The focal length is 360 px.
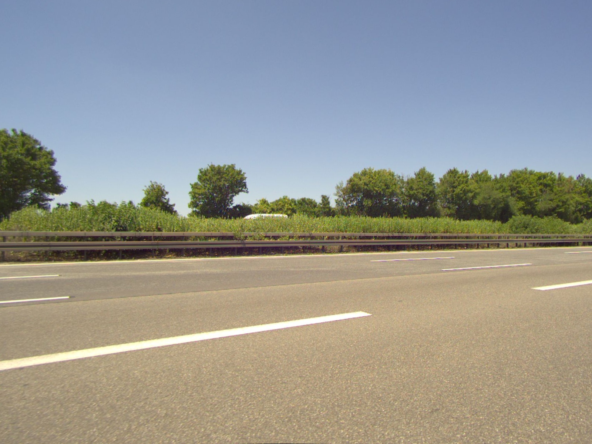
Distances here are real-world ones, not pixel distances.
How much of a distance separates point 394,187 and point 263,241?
137 feet

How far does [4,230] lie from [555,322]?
16.7 meters

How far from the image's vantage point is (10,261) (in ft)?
42.7

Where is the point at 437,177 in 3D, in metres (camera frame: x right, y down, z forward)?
(26.43, -8.03, 69.11)

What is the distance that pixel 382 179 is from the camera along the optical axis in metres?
53.1

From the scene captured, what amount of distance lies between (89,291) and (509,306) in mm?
8713

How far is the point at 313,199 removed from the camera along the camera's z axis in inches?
1980

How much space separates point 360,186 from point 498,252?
107ft

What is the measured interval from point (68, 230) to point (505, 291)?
1514 cm

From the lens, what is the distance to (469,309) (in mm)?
6794

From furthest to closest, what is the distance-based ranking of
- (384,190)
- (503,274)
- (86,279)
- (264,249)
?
(384,190) → (264,249) → (503,274) → (86,279)

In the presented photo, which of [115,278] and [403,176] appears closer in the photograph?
[115,278]

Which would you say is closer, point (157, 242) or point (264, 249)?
point (157, 242)

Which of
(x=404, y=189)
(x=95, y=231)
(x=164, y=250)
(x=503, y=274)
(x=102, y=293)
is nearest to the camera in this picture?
(x=102, y=293)

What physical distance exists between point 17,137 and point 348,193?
39.2 meters

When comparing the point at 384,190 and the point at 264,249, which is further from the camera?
the point at 384,190

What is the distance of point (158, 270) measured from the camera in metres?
11.5

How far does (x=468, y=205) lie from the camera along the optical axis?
67.9 metres

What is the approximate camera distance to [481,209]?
69285 millimetres

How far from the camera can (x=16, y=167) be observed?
30984mm

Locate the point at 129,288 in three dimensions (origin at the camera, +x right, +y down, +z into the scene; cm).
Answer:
(-385, 147, 829)

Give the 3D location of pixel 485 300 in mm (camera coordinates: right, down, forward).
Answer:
(3977, 1584, 7751)

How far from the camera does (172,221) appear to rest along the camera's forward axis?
1684cm
